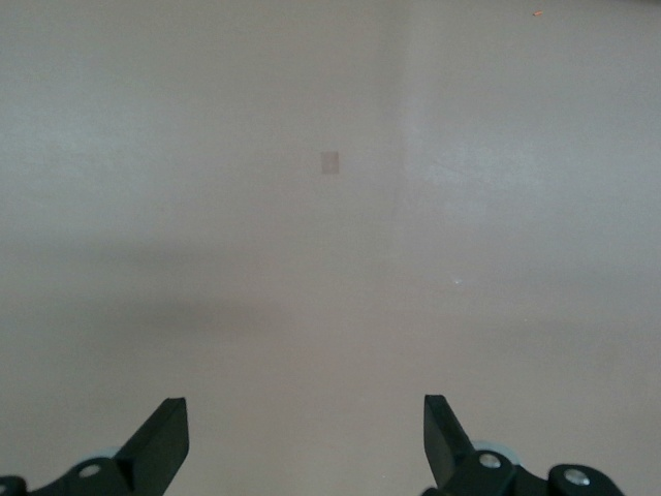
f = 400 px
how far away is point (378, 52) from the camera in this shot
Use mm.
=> The camera is 516 millimeters from point (378, 52).
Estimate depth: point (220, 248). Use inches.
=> 21 inches or so.
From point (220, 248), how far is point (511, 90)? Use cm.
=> ~45 centimeters
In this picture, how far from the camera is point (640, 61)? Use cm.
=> That's 53 centimeters.
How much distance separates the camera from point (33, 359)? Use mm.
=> Roughly 557 millimeters from the viewpoint.
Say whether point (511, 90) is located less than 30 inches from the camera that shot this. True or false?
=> True.
